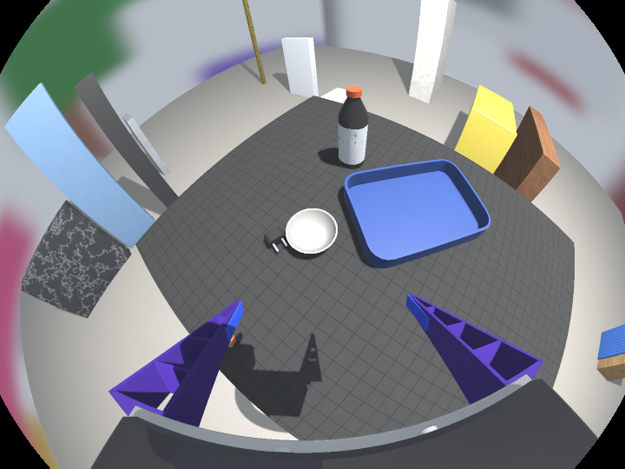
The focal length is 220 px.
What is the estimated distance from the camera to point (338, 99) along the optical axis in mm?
1399

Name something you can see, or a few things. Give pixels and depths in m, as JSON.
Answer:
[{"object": "bottle", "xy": [352, 129], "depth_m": 0.391}, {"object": "tray", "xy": [413, 210], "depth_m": 0.417}, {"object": "charger", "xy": [275, 237], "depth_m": 0.389}, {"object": "bowl", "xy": [312, 230], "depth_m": 0.414}]

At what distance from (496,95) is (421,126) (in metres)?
0.92

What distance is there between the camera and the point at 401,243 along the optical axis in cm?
38.5

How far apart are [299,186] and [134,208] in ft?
5.53

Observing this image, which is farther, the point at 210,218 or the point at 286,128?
the point at 286,128

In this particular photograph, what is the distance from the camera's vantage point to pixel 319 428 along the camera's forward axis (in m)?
0.25

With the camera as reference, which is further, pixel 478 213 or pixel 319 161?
pixel 319 161

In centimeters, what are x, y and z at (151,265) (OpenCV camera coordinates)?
(-37.7, 7.2, 41.3)

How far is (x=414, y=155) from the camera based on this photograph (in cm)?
50.1

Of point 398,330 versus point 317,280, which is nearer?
point 398,330

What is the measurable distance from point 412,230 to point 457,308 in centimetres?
17.3

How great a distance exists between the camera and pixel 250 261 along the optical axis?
1.305 feet

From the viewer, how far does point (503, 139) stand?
106.8cm

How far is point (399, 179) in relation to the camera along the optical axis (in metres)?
0.46

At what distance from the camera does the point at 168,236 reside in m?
0.45

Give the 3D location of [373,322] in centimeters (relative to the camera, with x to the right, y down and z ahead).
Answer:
(9.9, 14.3, 32.6)

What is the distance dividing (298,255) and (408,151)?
39.5cm
